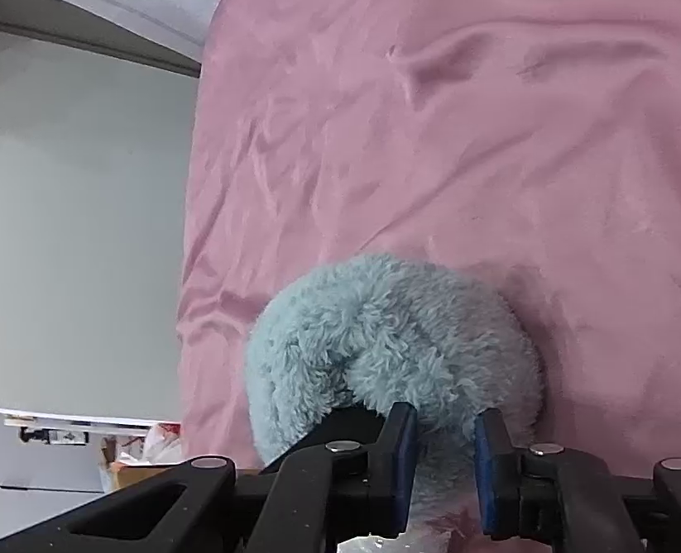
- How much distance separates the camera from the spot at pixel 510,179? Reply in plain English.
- In this image, the depth of the spot at pixel 510,179 is roughly 197 mm.
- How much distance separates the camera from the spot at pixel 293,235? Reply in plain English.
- In this image, the depth of the spot at pixel 293,235 is roughly 352 mm.
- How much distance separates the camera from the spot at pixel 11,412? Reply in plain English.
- In this image, the depth of the spot at pixel 11,412 is roughly 1231 mm.
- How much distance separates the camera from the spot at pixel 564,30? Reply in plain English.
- In this image, the depth of the spot at pixel 564,30 is roughly 179 mm.
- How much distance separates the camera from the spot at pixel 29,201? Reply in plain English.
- In this image, the depth of the spot at pixel 29,201 is roughly 1326 mm.
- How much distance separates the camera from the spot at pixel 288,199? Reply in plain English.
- In this image, the depth of the spot at pixel 288,199 is roughly 365 mm.
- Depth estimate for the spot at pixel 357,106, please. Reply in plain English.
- In this image, the depth of the spot at pixel 357,106 is roughly 304 mm.
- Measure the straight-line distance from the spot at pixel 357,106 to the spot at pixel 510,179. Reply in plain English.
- As the crow flies, the spot at pixel 357,106 to the spot at pixel 510,179 is 129 mm.
